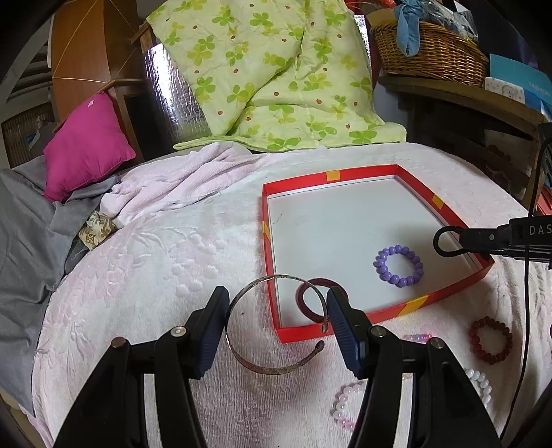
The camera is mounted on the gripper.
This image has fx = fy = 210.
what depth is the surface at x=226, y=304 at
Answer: 11.2 centimetres
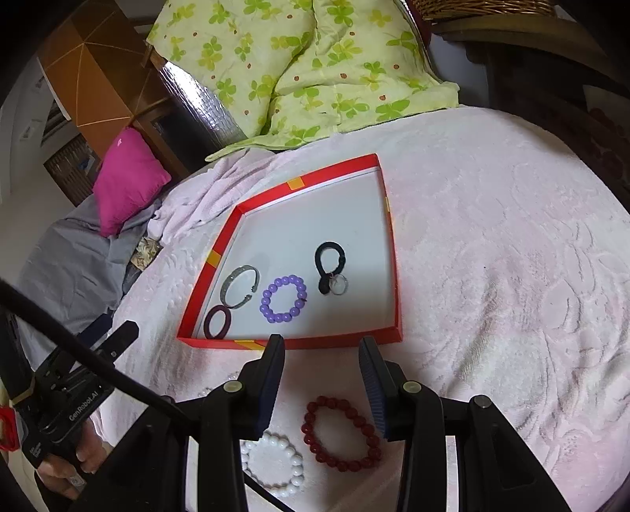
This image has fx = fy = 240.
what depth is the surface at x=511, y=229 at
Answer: 19.3 centimetres
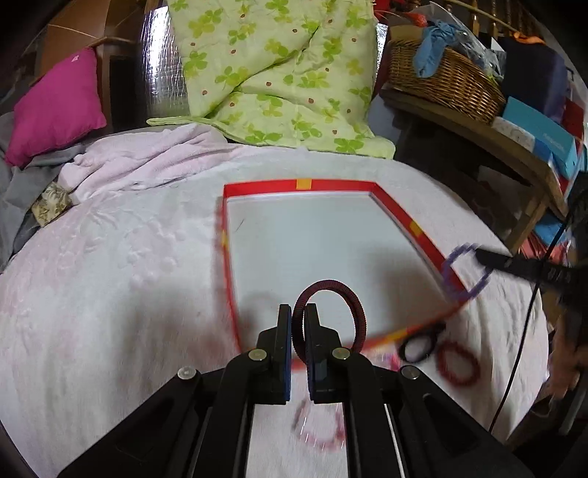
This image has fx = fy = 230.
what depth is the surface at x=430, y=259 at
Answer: 28.1 centimetres
